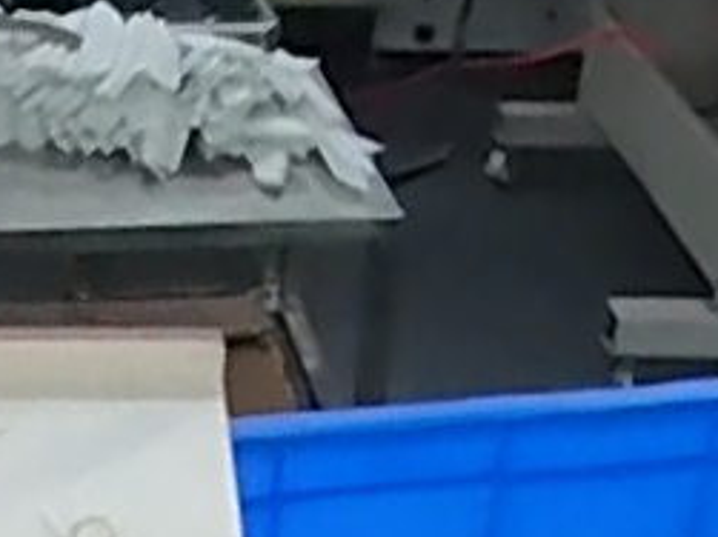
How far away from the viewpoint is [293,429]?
778mm

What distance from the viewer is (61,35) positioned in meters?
1.807

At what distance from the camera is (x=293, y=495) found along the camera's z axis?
79.1cm

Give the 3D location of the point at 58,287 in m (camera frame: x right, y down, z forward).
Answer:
(-0.463, 0.029, 2.452)

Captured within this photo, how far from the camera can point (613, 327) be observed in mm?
2293

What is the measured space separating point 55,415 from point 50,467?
0.125 feet

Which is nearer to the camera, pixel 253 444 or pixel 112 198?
pixel 253 444

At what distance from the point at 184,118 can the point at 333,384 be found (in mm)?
360

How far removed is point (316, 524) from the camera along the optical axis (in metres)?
0.800

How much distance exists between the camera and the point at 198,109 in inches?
72.02

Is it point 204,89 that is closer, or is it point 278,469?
point 278,469

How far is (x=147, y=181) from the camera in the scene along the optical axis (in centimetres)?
179.5

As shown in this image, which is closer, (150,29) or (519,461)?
(519,461)

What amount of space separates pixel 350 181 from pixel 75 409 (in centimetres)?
109.0

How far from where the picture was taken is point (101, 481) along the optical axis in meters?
0.640

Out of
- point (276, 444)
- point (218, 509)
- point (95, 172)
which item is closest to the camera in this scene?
point (218, 509)

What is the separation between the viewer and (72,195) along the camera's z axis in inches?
72.80

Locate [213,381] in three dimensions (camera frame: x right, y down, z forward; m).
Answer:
(-0.064, 0.050, 0.704)

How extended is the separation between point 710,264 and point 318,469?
167.8cm

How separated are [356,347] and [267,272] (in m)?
0.548

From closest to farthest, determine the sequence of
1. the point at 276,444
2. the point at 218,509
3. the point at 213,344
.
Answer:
1. the point at 218,509
2. the point at 213,344
3. the point at 276,444

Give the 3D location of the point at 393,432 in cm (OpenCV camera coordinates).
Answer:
(1.6, 8.0, 79.0)

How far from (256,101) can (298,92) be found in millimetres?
64
